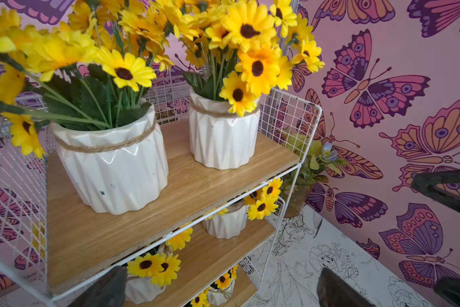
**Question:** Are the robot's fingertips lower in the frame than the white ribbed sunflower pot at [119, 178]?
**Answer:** Yep.

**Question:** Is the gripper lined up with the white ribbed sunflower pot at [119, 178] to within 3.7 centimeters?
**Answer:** nope

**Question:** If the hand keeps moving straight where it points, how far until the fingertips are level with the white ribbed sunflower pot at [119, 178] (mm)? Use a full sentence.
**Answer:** The along-axis distance from the fingertips to the white ribbed sunflower pot at [119, 178] works out to 83 millimeters.

